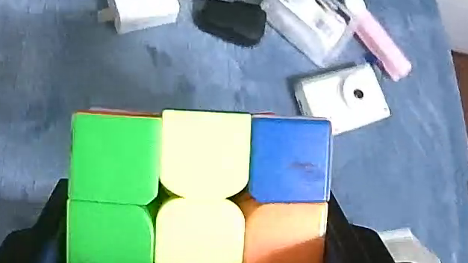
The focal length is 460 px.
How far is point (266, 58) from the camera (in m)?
0.43
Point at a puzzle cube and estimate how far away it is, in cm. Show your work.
Position in the image: (198, 231)
Opposite edges: (154, 241), (243, 241)
Span in the image = 243 - 154 = 89 px
Actual span ≈ 1.8 cm
Depth = focal length × actual span / span in the image = 460 × 1.8 / 89 = 9.3 cm
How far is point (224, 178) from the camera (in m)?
0.09
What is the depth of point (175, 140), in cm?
9.2
